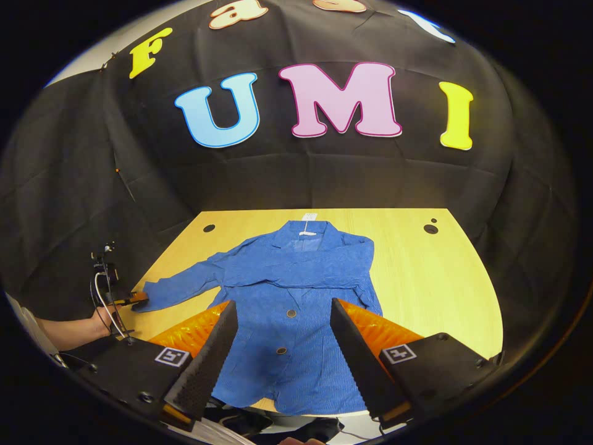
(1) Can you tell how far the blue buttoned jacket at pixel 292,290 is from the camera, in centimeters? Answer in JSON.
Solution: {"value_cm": 44.7}
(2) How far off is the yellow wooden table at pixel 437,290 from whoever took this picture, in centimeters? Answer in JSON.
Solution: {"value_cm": 36.4}
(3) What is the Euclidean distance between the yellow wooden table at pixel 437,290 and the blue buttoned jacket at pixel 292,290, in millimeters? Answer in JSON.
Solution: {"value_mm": 363}
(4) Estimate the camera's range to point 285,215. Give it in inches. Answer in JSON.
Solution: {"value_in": 31.0}
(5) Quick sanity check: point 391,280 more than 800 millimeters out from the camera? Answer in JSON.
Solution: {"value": false}
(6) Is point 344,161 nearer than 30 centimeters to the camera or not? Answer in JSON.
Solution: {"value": false}
